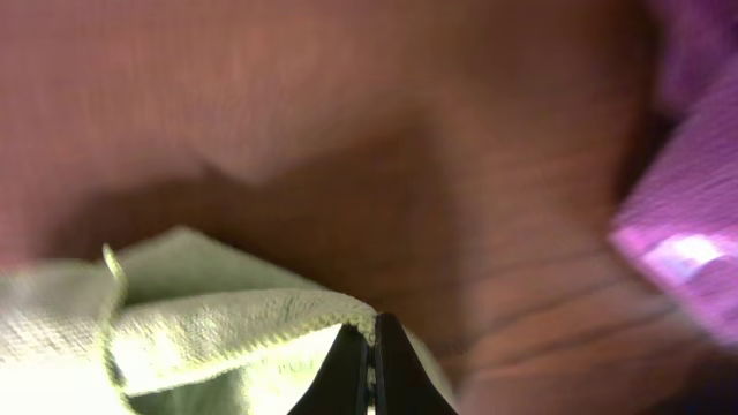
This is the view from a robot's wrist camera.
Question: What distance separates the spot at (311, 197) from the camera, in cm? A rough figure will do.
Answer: Around 18 cm.

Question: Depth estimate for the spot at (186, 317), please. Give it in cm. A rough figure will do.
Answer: Around 13 cm.

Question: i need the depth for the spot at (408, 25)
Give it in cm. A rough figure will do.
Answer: Around 17 cm.

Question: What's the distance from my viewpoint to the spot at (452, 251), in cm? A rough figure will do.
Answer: Around 19 cm.

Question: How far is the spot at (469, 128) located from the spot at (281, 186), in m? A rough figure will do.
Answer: Around 0.09 m.

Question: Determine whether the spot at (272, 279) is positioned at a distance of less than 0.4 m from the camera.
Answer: Yes.

